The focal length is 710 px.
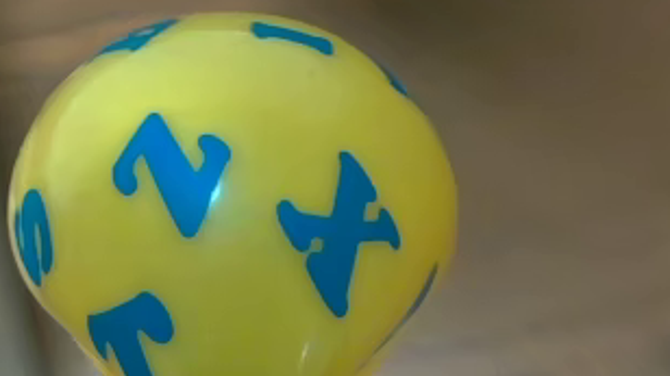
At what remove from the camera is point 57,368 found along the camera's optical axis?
1.019 ft

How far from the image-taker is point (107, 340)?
71 mm

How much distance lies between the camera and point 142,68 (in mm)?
79

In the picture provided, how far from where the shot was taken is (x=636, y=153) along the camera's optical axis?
32.1 centimetres

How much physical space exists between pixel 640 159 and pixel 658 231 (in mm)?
31

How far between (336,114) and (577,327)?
0.875 ft

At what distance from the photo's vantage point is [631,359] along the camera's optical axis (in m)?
0.32

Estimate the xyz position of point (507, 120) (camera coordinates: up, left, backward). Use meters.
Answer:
(0.030, -0.074, -0.320)

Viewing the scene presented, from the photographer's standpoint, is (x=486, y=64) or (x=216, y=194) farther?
(x=486, y=64)

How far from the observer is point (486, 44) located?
32.2 cm

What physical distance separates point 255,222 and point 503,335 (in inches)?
10.42

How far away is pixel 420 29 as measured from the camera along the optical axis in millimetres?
321

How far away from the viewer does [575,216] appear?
31.9cm

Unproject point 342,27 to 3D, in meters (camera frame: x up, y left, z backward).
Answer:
(0.073, -0.003, -0.321)

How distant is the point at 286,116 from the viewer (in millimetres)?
76

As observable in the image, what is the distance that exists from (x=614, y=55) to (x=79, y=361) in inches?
10.73

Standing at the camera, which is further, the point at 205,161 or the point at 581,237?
the point at 581,237

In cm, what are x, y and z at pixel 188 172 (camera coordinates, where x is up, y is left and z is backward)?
(0.2, 1.5, -7.1)

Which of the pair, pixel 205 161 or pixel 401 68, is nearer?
pixel 205 161

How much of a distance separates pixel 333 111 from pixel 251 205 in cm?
1.6

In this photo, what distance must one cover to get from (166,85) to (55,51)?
272 mm
